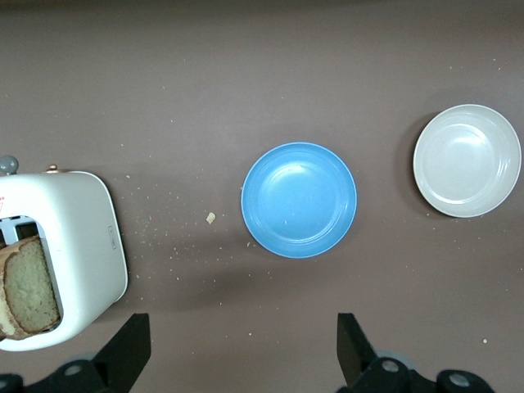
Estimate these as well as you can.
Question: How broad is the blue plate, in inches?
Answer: 7.8 in

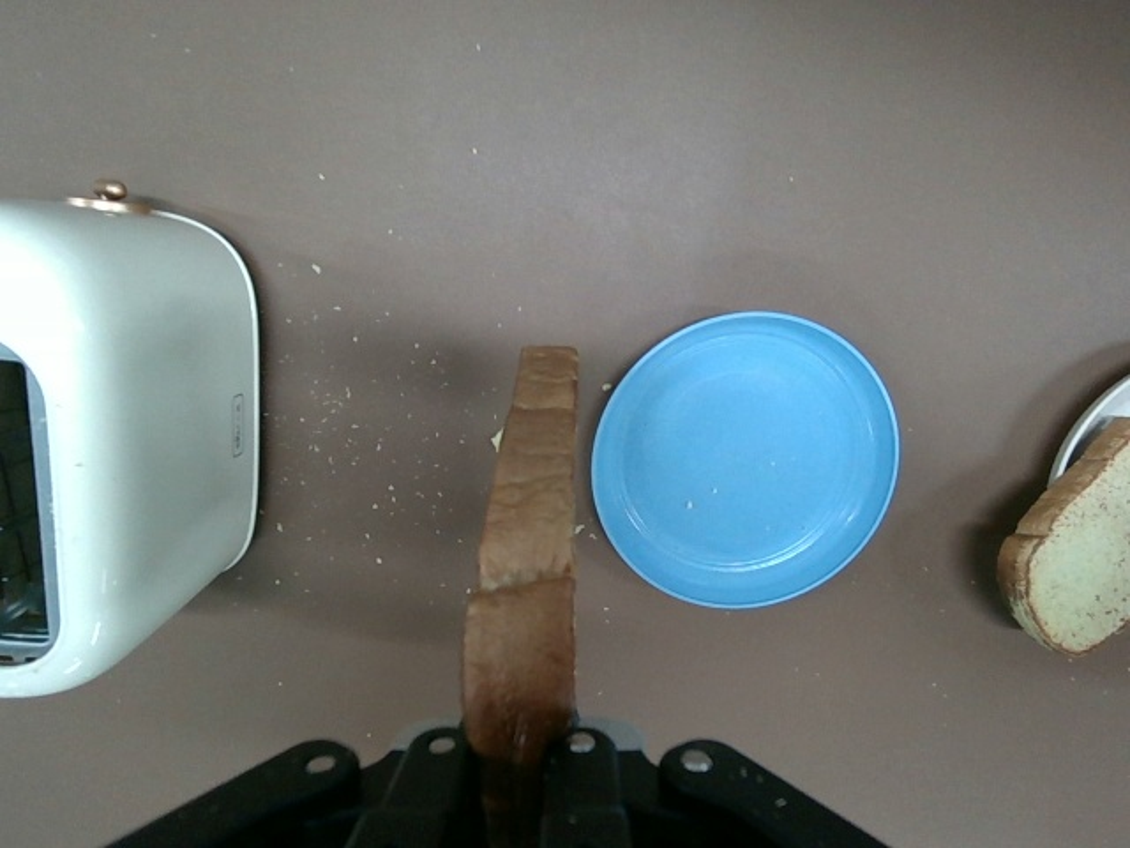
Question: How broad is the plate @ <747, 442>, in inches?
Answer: 7.8 in

